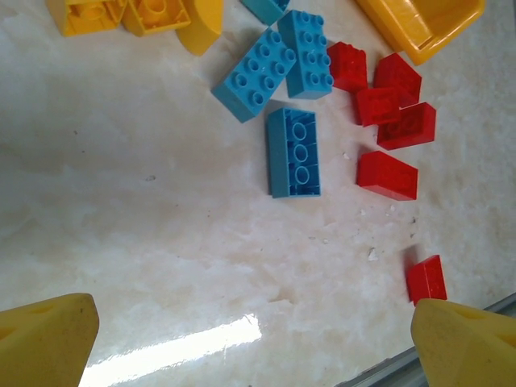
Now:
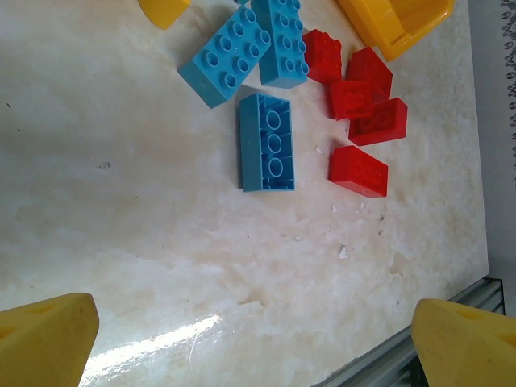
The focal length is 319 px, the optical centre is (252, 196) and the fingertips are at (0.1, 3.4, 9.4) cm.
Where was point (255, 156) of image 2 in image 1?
[282, 165]
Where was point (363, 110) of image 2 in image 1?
[390, 115]
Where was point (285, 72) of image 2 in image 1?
[310, 85]
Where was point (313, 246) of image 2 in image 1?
[341, 248]
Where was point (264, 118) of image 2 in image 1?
[291, 129]
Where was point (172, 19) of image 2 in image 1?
[206, 47]
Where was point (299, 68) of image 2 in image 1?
[324, 81]
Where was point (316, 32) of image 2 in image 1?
[341, 44]
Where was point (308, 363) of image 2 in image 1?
[338, 360]
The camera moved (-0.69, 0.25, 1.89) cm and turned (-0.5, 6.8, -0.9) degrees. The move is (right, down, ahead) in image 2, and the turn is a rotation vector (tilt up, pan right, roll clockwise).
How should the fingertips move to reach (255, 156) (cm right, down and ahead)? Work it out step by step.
Match in image 1: (282, 165)
Lens distortion: small
Without the rotation = (282, 165) rotated by (0.5, -6.8, 0.9) degrees = (245, 162)
Shift in x = 245 - 255 = -10 px
Pixels from centre = 245 - 252 = -7 px
Depth = (focal length * move right - pixels from centre * move ahead) / shift = (319 * (-0.69) - (-7) * 1.89) / (-10) = (-220.11 - (-13.23)) / (-10) = -206.88 / (-10) = 20.7 cm
Right of the camera = (x - centre x) * depth / focal length = (255 - 252) * 20.7 / 319 = 0.2 cm
Down from the camera = (y - centre y) * depth / focal length = (156 - 196) * 20.7 / 319 = -2.6 cm
Offset = (right, down, depth) - fingertips = (0.2, -2.6, 20.7) - (0.1, 3.4, 9.4) = (0.1, -6.0, 11.3) cm
Between the fingers? no
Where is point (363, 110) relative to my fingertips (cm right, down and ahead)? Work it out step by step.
Match in image 1: (390, 115)
Lens distortion: small
Without the rotation = (390, 115) rotated by (0.5, -6.8, 0.9) degrees = (349, 117)
Shift in x = 349 - 363 = -14 px
Pixels from centre = 349 - 252 = 97 px
Depth = (focal length * move right - pixels from centre * move ahead) / shift = (319 * (-0.69) - 97 * 1.89) / (-14) = (-220.11 - 183.33) / (-14) = -403.44 / (-14) = 28.8 cm
Right of the camera: about 10.1 cm
Down from the camera: about -7.9 cm
Offset = (right, down, depth) - fingertips = (10.1, -7.9, 28.8) - (0.1, 3.4, 9.4) = (10.0, -11.3, 19.4) cm
Between the fingers? no
